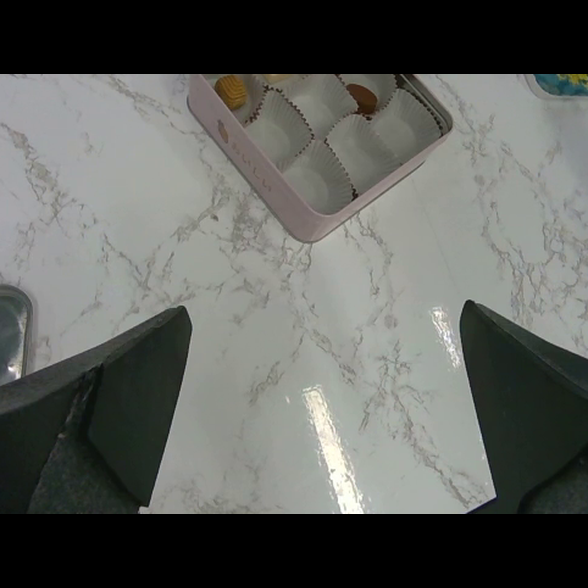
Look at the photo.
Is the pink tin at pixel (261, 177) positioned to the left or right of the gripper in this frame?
Left

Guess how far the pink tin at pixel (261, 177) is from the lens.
39.6 cm

